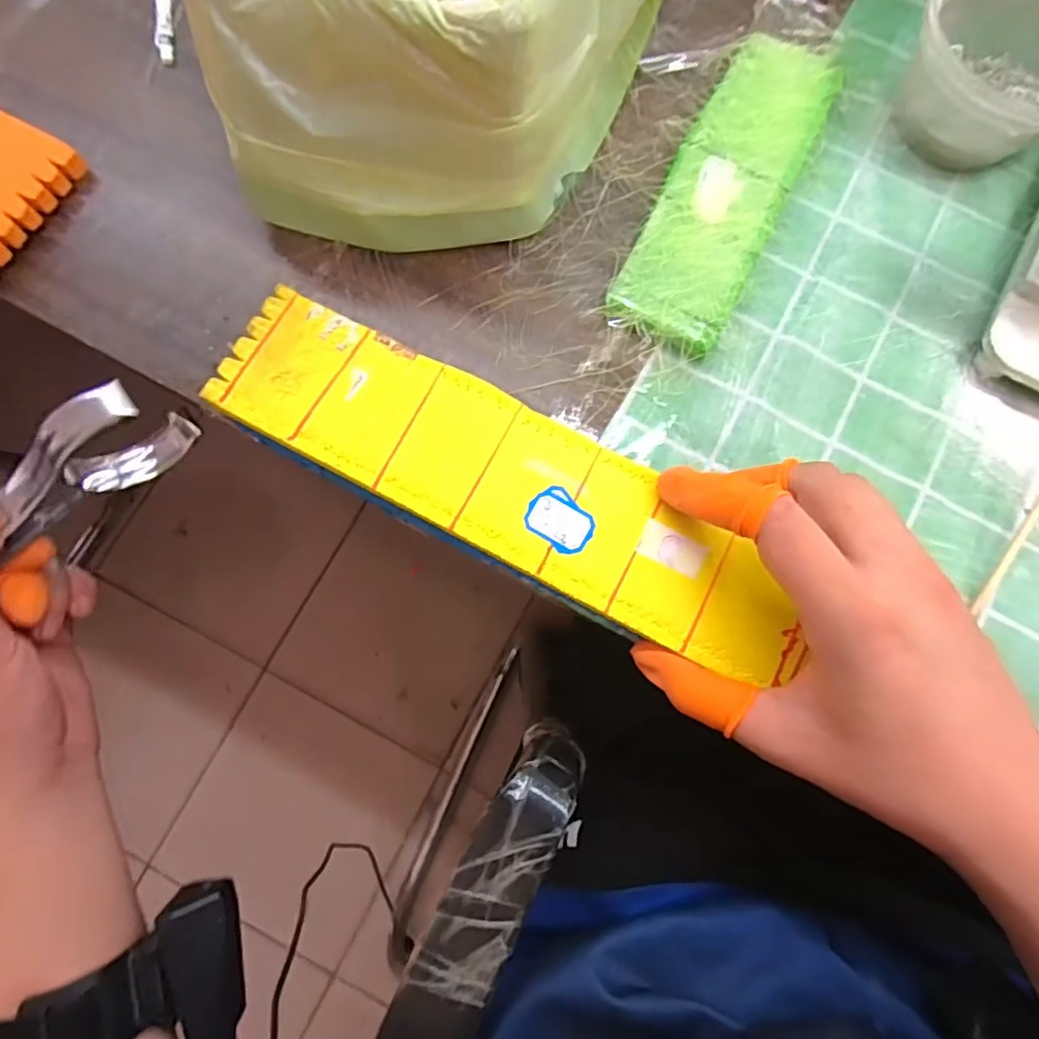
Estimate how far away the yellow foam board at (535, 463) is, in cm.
26.2
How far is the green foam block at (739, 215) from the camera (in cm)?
31.0
